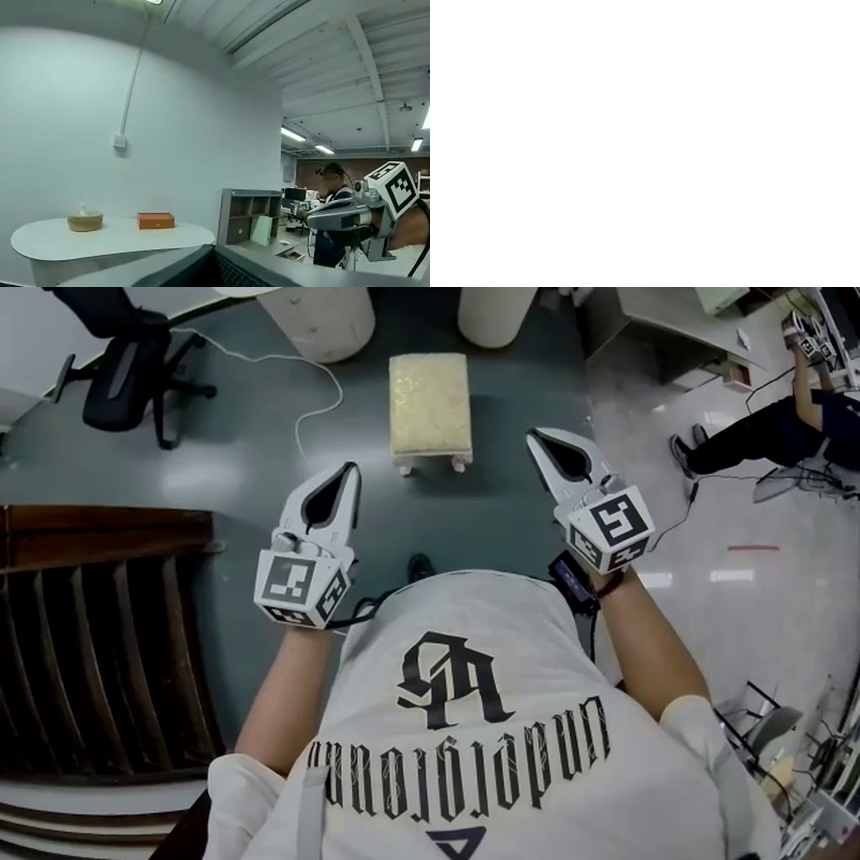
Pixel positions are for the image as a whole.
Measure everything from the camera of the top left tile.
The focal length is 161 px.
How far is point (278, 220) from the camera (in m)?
1.963
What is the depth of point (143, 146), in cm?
122.3
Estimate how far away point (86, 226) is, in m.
0.788
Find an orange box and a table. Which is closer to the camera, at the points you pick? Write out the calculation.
Orange box: pixel (155, 219), depth ≈ 104.2 cm
Table: pixel (112, 237), depth ≈ 78.9 cm
Comparison: 78.9 < 104.2
Closer: table
